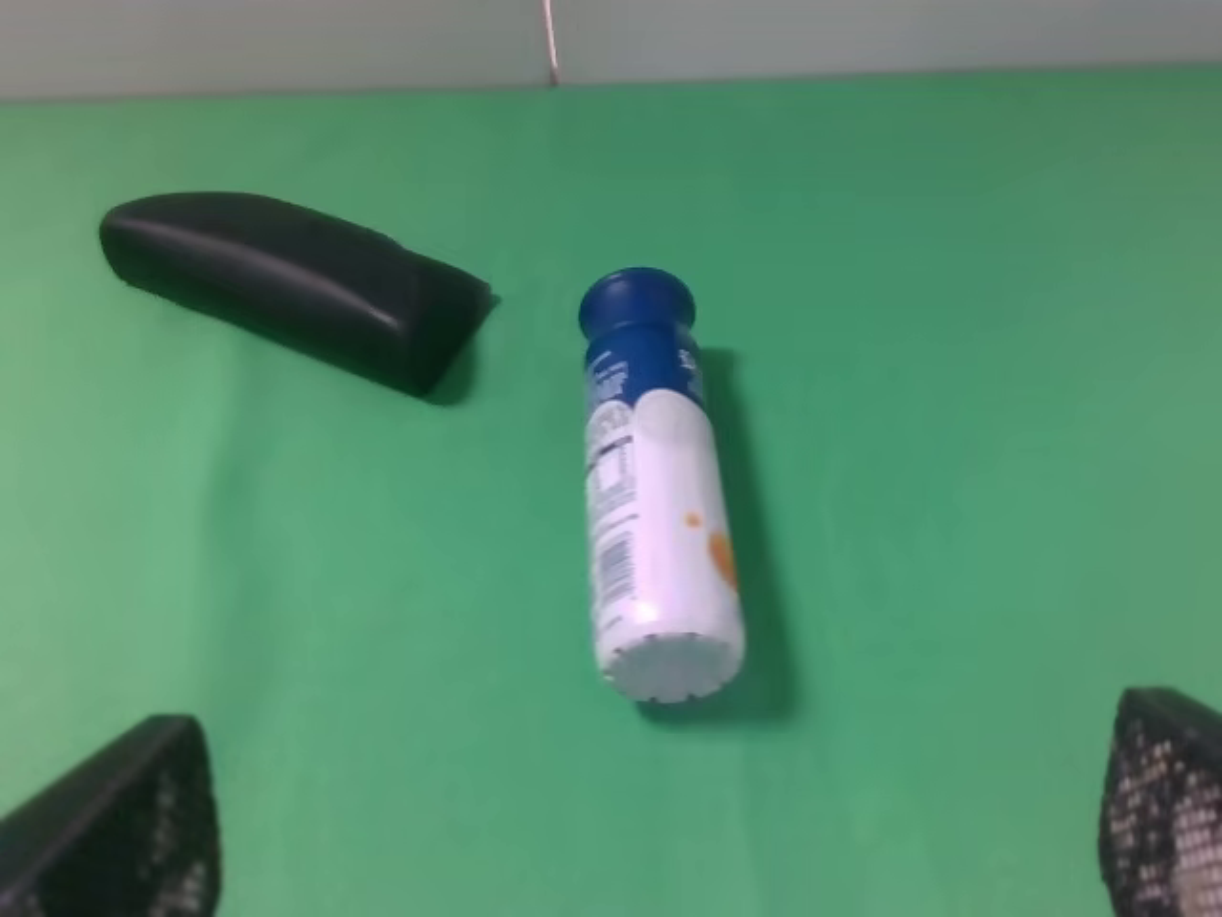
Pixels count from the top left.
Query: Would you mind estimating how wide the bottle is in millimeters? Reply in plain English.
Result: Maybe 48 mm.
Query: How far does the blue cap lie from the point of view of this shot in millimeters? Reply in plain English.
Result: That's 468 mm.
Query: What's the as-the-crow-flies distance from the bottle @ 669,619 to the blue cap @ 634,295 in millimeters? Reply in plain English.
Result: Around 150 mm.
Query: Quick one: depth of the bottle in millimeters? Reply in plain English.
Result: Somewhere near 376 mm.
